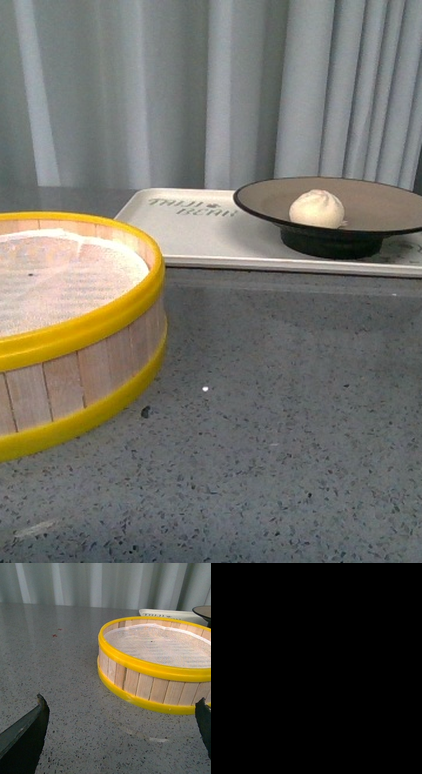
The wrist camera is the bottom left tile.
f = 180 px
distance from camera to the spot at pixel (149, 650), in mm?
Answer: 318 mm.
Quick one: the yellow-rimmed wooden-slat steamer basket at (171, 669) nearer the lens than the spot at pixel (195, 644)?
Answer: Yes.
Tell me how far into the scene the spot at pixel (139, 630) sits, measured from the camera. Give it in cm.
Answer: 37.3 cm.
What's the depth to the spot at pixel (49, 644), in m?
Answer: 0.391 m.
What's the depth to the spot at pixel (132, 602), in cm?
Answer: 71.5 cm.
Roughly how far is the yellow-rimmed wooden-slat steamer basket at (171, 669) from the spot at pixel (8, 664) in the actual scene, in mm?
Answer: 272 mm.
